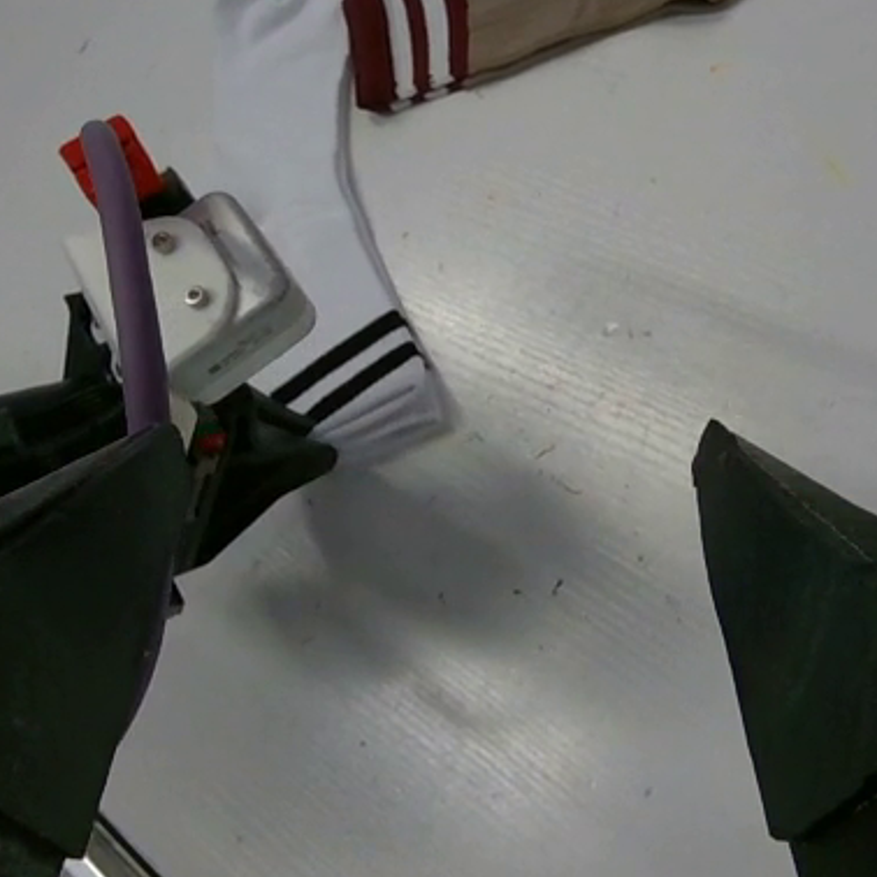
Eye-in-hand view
Check which is nearer my gripper tips — the red-striped cuff near (x=407, y=26) or the white sock near (x=360, y=377). Reply in plain English.
=> My pick is the white sock.
